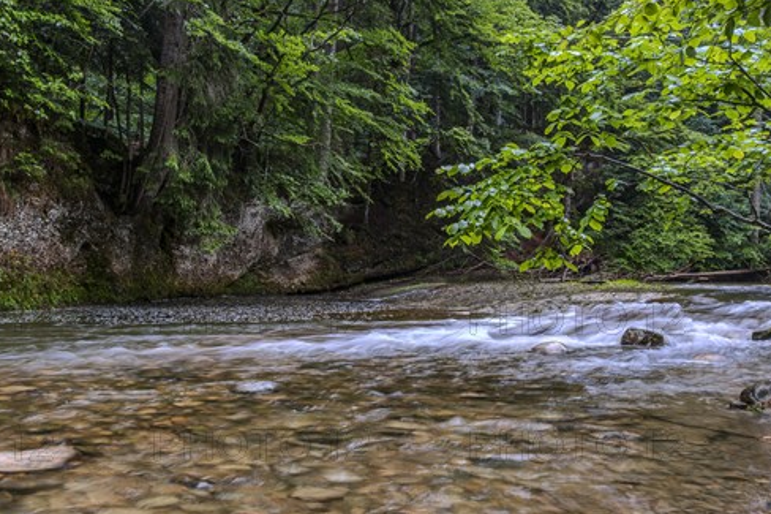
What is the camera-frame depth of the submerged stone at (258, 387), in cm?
408.2
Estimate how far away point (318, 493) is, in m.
2.20
